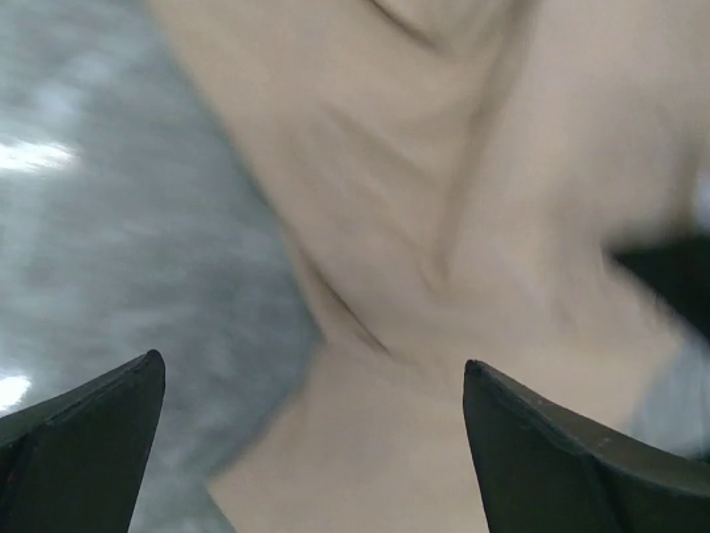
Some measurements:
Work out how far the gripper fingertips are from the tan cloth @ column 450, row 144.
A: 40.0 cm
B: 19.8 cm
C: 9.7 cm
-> B
